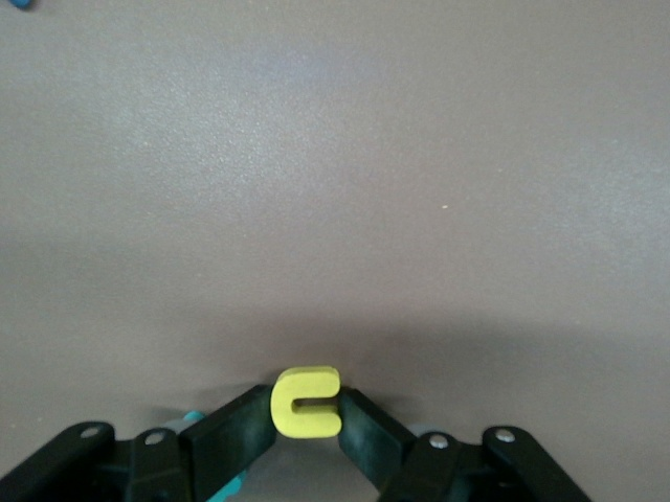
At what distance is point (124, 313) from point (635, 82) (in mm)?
204

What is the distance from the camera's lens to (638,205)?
146mm

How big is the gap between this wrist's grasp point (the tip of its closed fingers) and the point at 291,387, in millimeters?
31

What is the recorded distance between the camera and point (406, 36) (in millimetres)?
145

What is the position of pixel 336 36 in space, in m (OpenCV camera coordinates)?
(0.000, -0.078, 0.145)

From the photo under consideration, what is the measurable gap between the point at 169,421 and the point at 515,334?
0.128m

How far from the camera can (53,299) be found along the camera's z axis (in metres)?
0.147

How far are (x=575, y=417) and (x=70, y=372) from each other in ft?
0.613

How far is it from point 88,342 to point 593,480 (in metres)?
0.193

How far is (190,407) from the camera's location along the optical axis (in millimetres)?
148

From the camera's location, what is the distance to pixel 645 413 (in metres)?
0.148

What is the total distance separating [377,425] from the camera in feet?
0.390

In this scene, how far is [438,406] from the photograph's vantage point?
0.486 feet

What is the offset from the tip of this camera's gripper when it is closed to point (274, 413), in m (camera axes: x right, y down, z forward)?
(-0.011, -0.005, -0.027)

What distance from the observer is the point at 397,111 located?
5.73 inches

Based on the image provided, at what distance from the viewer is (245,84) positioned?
0.145 metres

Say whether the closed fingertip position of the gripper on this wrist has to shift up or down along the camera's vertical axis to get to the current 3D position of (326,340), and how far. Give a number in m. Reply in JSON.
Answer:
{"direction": "up", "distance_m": 0.028}

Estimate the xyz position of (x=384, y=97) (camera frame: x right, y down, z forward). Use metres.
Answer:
(0.017, -0.056, 0.145)

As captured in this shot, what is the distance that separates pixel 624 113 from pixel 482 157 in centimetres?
5.4

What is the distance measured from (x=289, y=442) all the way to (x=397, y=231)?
0.286 ft

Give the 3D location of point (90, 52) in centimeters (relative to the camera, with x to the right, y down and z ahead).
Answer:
(-8.9, -7.2, 14.5)

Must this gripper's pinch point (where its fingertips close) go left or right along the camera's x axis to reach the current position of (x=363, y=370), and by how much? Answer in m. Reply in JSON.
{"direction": "right", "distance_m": 0.020}
